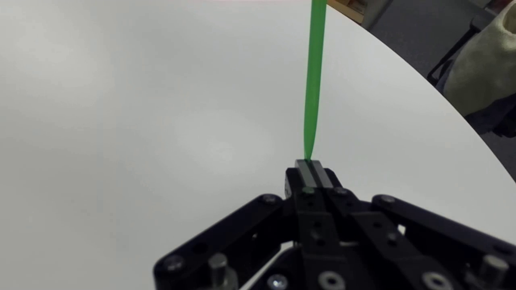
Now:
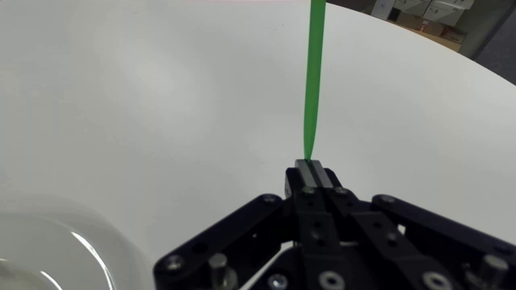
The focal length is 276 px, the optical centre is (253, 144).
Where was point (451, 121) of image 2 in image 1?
[385, 117]
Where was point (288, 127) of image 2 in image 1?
[252, 137]
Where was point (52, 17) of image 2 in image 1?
out of view
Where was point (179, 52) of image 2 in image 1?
[101, 34]
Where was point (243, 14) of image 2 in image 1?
out of view
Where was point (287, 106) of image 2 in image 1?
[245, 110]
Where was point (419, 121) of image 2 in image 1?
[362, 119]
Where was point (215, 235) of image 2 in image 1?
on the gripper
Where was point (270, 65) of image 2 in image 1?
[218, 56]
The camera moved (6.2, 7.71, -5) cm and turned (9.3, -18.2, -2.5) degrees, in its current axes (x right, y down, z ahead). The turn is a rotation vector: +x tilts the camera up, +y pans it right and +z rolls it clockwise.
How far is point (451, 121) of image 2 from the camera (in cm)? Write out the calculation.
Match in image 1: (385, 117)
Lens distortion: small
With the camera's turn undone = (385, 117) rotated by (-9.3, 18.2, 2.5) degrees = (517, 171)
Parallax in x = 517 - 451 = 66 px
Pixels from centre = 517 - 253 = 264 px
Depth = (focal length * move right - pixels from centre * move ahead) / parallax = (276 * 6.2 - 264 * (-5)) / 66 = (1711.2 - (-1320)) / 66 = 3031.2 / 66 = 45.9 cm
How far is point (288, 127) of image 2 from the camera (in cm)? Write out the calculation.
Match in image 1: (252, 137)
Lens distortion: small
With the camera's turn undone = (252, 137) rotated by (-9.3, 18.2, 2.5) degrees = (343, 185)
Parallax in y = 185 - 127 = 58 px
Pixels from centre = 185 - 144 = 41 px
Depth = (focal length * move down - pixels from centre * move ahead) / parallax = (276 * 7.71 - 41 * (-5)) / 58 = (2127.96 - (-205)) / 58 = 2332.96 / 58 = 40.2 cm
